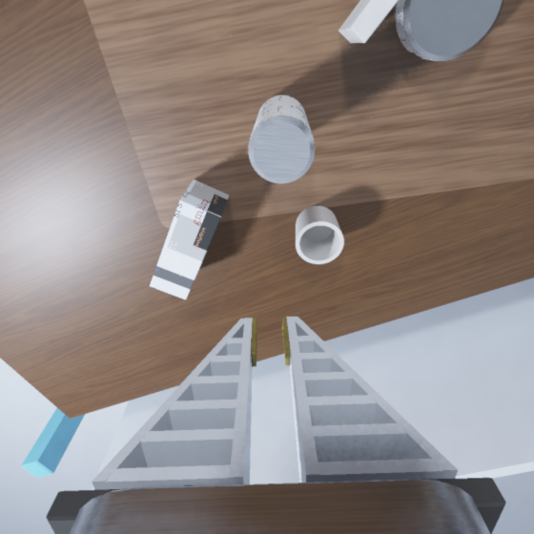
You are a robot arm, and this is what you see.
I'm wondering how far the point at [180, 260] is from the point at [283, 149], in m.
0.20
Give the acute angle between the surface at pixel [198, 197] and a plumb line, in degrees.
0
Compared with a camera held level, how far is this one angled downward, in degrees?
58
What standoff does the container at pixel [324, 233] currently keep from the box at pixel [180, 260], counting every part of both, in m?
0.09
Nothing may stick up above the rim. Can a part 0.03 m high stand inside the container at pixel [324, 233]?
yes
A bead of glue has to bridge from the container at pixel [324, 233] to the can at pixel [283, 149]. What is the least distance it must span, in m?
0.08
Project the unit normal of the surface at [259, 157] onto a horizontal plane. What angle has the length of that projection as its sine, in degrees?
1
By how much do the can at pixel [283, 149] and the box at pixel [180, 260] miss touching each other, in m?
0.08
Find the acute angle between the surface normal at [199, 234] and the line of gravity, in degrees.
0
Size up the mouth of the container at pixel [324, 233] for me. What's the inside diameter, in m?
0.05
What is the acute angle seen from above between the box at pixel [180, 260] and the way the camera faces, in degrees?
21
